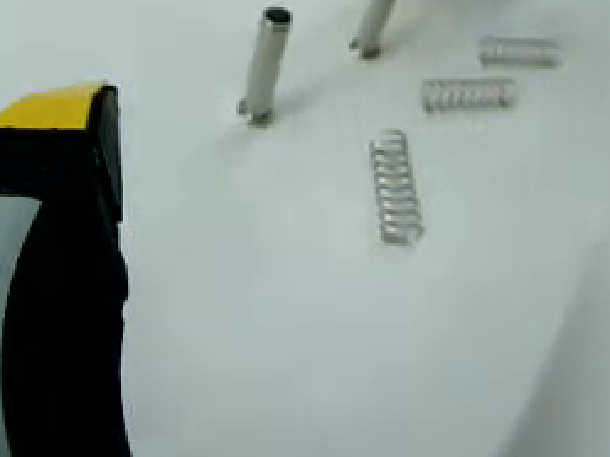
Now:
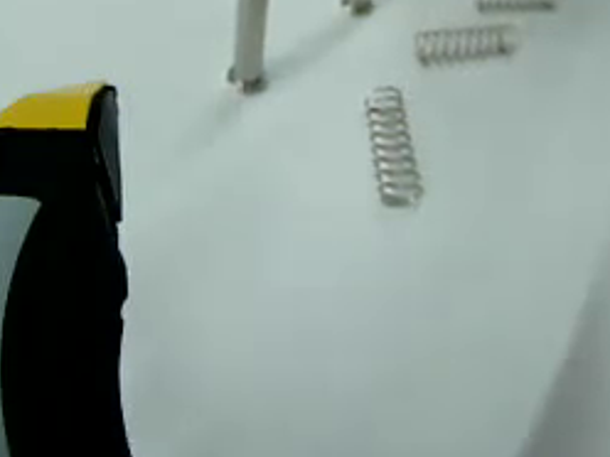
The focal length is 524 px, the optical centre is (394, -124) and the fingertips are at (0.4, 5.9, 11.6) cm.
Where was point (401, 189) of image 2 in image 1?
[402, 228]
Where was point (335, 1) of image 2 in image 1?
[345, 44]
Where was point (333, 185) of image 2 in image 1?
[335, 222]
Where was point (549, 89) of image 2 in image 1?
[546, 141]
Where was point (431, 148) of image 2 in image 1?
[433, 191]
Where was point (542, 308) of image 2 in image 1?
[529, 345]
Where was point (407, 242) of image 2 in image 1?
[404, 278]
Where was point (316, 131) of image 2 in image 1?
[321, 168]
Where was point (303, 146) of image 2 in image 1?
[308, 181]
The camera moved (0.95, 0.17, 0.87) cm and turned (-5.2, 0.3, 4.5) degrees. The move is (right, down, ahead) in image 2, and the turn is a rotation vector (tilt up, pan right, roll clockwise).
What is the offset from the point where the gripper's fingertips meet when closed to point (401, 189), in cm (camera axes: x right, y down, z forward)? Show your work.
In image 1: (402, 228)
Lens distortion: too large to triangulate
Depth by eye ~ 17.4 cm
Right of the camera ~ 0.3 cm
Down from the camera ~ 11.9 cm
From the fingertips = (right, down, depth) - fingertips = (0.3, 11.9, 17.4) - (0.4, 5.9, 11.6) = (-0.1, 6.0, 5.8) cm
Would closing now pinch that exact spot? no
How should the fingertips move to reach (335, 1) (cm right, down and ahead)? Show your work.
In image 1: (345, 44)
Lens distortion: small
Without the rotation = (345, 44) rotated by (5.2, -0.3, -4.5) degrees = (355, -4)
Disparity in x = 355 - 335 = 20 px
Pixels from centre = 355 - 394 = -39 px
Depth = (focal length * move right - pixels from centre * move ahead) / disparity = (524 * 0.95 - (-39) * 0.87) / 20 = (497.8 - (-33.93)) / 20 = 531.73 / 20 = 26.6 cm
Right of the camera ~ -3.1 cm
Down from the camera ~ 6.5 cm
From the fingertips = (right, down, depth) - fingertips = (-3.1, 6.5, 26.6) - (0.4, 5.9, 11.6) = (-3.5, 0.6, 15.0) cm
Would closing now pinch that exact spot? no
